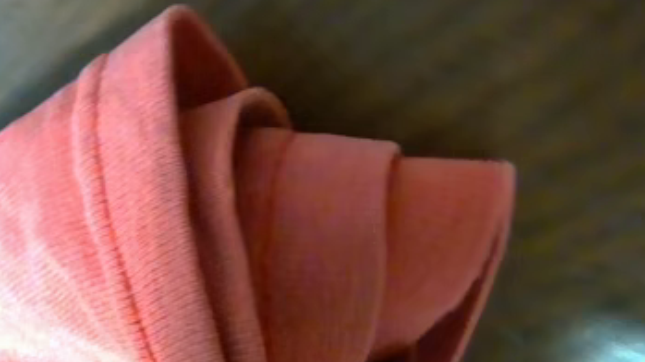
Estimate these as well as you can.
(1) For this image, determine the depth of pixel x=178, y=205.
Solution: 7.5 cm.
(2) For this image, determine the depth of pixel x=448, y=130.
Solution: 7.6 cm.
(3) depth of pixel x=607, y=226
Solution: 7.2 cm.
